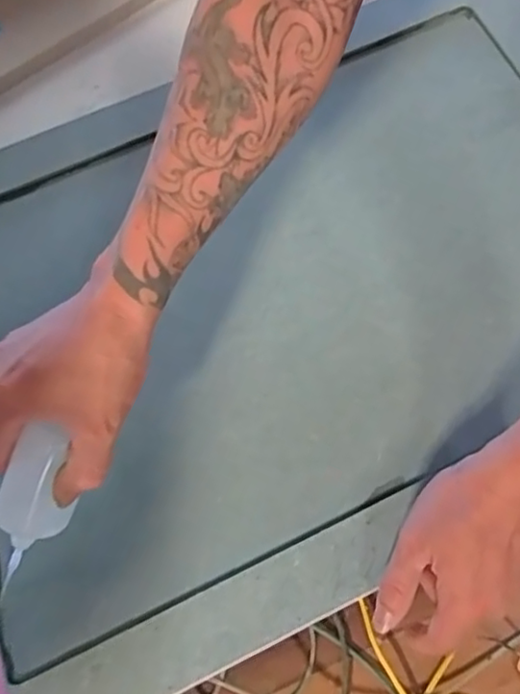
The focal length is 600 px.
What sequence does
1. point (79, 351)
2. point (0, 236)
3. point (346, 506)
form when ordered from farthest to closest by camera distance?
point (0, 236) > point (346, 506) > point (79, 351)

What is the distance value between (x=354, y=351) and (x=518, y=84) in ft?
0.991

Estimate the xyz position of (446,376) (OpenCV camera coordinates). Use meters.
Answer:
(0.147, 0.021, 0.454)

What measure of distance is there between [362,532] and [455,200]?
281 mm

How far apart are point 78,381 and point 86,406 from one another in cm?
1.6

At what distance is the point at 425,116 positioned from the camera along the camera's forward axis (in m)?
0.515

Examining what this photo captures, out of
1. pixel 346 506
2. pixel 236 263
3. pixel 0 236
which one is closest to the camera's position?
pixel 346 506

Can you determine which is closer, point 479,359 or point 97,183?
point 479,359

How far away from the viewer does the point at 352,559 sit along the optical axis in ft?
1.407

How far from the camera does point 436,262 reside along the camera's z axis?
47.8cm

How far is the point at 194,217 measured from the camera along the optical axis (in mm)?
376

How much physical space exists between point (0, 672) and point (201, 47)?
0.427m

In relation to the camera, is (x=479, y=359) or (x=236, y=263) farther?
(x=236, y=263)

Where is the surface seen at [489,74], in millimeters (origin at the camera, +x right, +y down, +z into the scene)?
(218, -259, 519)

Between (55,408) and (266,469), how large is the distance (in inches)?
6.30

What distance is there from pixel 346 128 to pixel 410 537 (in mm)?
344

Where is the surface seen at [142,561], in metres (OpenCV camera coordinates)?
(-0.079, 0.148, 0.454)

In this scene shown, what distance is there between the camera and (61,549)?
0.467 metres

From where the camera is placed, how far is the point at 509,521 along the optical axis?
37.4cm

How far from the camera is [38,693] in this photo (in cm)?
44.1

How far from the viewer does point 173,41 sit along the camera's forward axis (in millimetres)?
637

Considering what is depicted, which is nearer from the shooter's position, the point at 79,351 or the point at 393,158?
the point at 79,351

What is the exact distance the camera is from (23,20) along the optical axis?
0.662m
